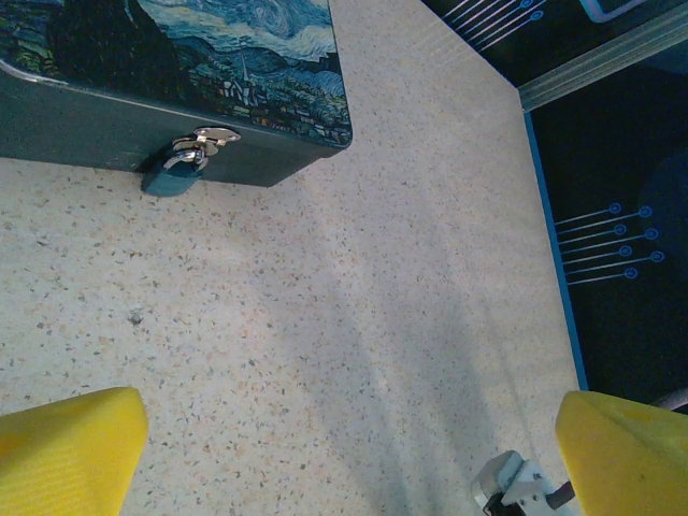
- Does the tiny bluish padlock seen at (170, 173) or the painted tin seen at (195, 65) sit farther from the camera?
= tiny bluish padlock
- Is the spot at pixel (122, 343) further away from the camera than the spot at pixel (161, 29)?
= Yes.
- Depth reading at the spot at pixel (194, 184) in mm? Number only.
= 235
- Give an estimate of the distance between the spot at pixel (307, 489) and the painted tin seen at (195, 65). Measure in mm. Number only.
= 246
